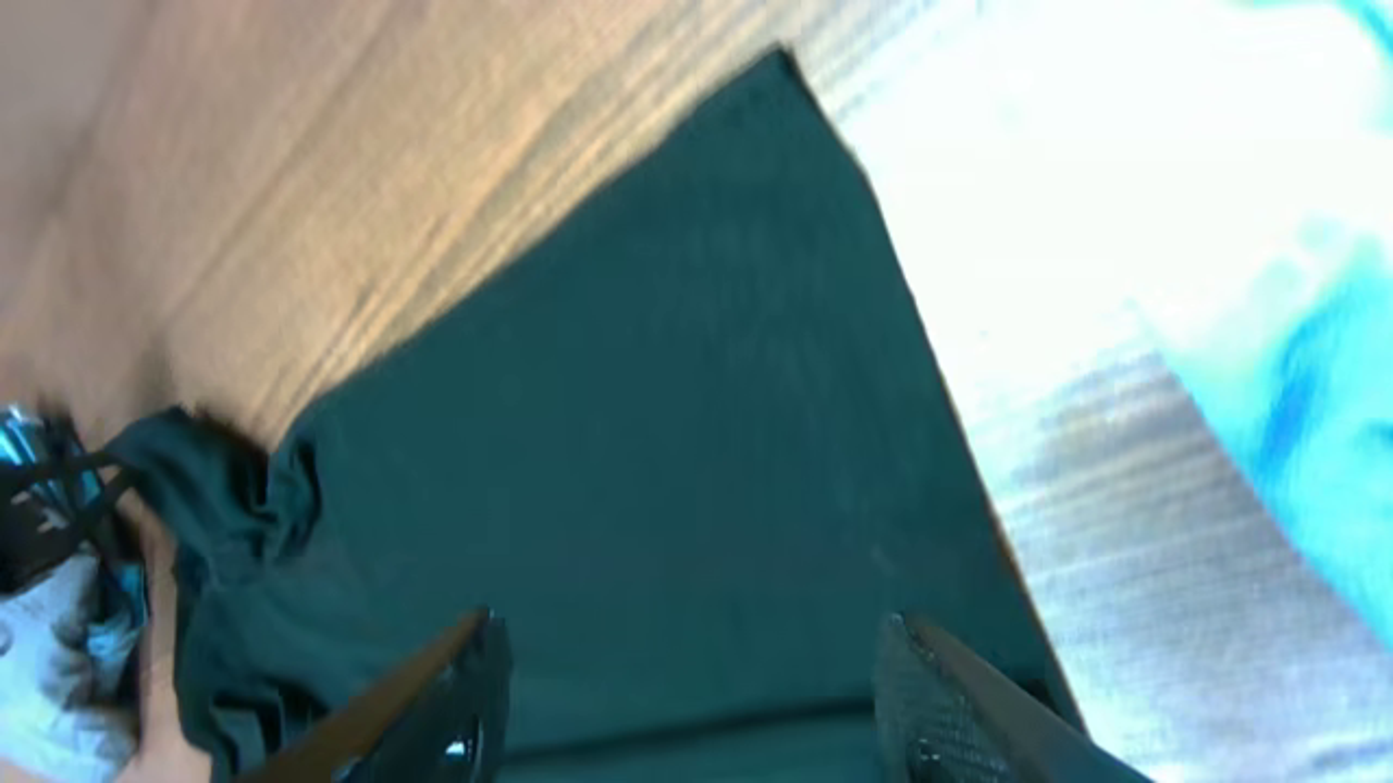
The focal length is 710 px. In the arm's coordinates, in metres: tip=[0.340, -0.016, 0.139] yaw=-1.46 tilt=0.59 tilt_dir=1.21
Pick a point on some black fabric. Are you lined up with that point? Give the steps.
Black fabric: at (645, 460)
Where the gripper would land: (934, 431)
Error right in the image ≈ -0.111 m
Error up in the image ≈ -0.027 m
Image right, in the arm's axes = (cos(yaw), sin(yaw)) = (cos(-1.46), sin(-1.46)) = (0.111, -0.994)
Image up, in the arm's axes = (-sin(yaw), cos(yaw)) = (0.994, 0.111)
Move = error right × image right + error up × image up = -0.111 × (0.111, -0.994) + (-0.027) × (0.994, 0.111) = (-0.039, 0.107) m
New position = tip + move = (0.340, -0.016) + (-0.039, 0.107) = (0.301, 0.091) m
Distance to move = √((-0.039)² + 0.107²) = 0.114 m
Lined up (within 0.02 m)? 0.114 ≥ 0.02, so no
